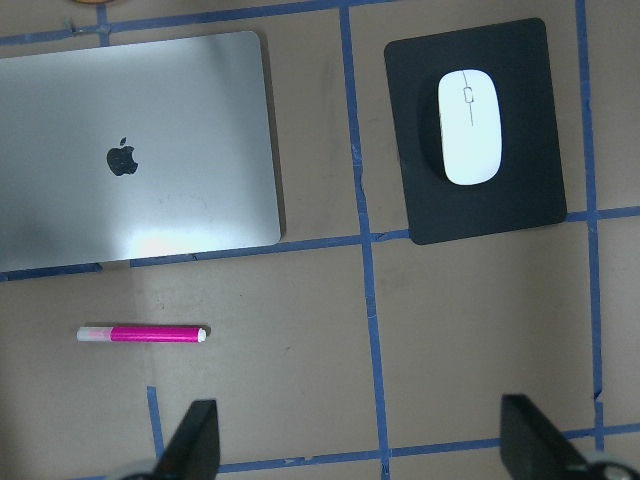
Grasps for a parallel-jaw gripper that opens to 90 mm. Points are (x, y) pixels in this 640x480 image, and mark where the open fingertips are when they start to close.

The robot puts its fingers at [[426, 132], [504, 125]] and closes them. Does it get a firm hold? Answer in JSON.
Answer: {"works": true}

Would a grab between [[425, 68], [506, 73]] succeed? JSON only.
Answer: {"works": false, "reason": "slips"}

